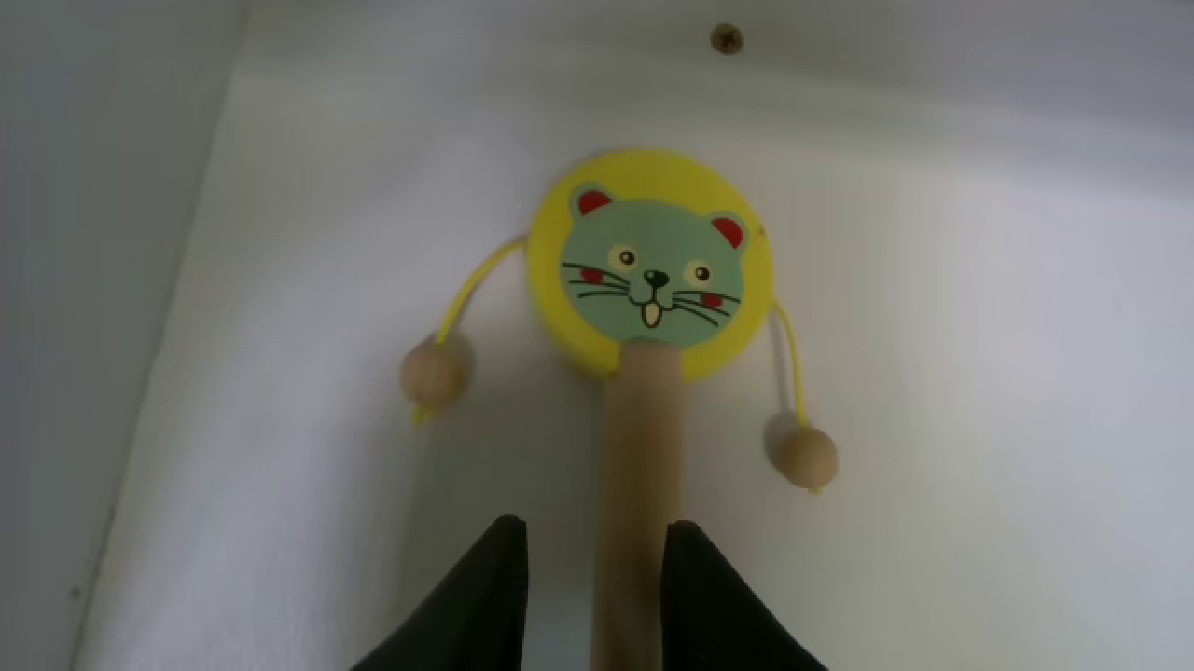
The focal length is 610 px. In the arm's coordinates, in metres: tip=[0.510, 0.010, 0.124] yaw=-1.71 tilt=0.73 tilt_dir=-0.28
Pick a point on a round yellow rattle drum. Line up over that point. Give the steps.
Round yellow rattle drum: at (644, 271)
Where the gripper would land: (588, 524)
Error right in the image ~ 0.010 m
Error up in the image ~ 0.049 m
Image right, in the arm's axes = (cos(yaw), sin(yaw)) = (cos(-1.71), sin(-1.71)) = (-0.139, -0.990)
Image up, in the arm's axes = (-sin(yaw), cos(yaw)) = (0.990, -0.139)
Move = error right * image right + error up * image up = 0.010 * (-0.139, -0.990) + 0.049 * (0.990, -0.139) = (0.047, -0.017) m
Target = tip + move = (0.510, 0.010) + (0.047, -0.017) = (0.557, -0.007) m
Distance to move = sqrt(0.047**2 + (-0.017)**2) = 0.050 m
Lined up to begin with (within 0.02 m)? 0.050 >= 0.02, so no
